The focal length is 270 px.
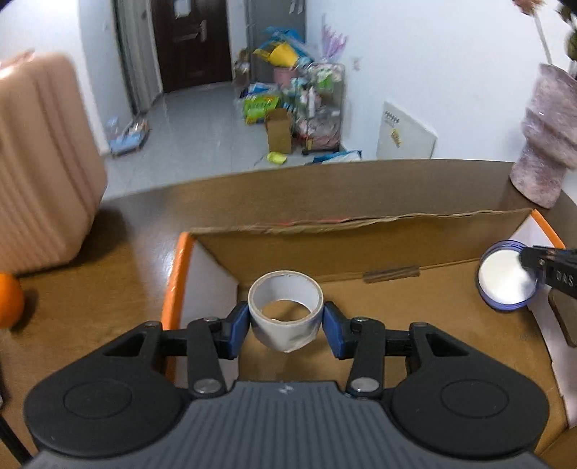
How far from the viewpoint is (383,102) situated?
1161mm

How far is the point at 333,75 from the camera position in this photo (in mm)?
1503

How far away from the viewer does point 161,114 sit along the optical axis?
9.604 ft

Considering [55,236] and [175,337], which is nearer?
[175,337]

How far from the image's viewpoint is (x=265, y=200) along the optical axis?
1.029 ft

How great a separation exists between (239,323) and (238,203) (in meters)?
0.22

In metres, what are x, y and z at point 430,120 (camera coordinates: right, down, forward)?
(0.561, -0.471, 0.879)

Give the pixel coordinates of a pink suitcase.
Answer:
(40,162)

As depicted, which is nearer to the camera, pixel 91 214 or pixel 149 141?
pixel 91 214

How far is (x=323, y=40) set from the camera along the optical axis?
1.70 m

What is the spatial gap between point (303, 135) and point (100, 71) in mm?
2073

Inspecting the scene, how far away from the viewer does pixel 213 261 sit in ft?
0.64

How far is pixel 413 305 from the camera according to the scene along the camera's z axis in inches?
8.18

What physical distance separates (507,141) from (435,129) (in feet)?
1.17

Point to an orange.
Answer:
[9,299]

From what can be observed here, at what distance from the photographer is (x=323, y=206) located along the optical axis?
1.000ft

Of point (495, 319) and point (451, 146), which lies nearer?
point (495, 319)

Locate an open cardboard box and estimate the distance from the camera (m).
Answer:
(361,249), 0.208 m

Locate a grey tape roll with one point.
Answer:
[289, 334]

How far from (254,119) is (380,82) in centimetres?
144.1

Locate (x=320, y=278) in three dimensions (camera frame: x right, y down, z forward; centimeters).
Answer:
(2.8, 3.2, 22.4)
